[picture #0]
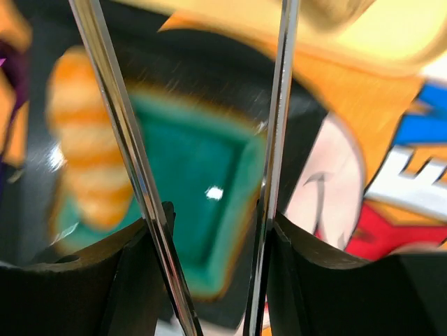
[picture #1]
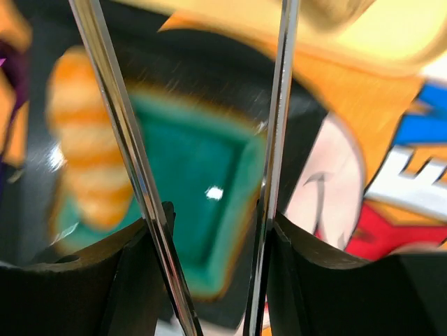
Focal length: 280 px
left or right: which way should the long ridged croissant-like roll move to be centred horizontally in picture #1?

Right.

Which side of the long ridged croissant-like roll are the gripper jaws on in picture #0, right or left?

Right.

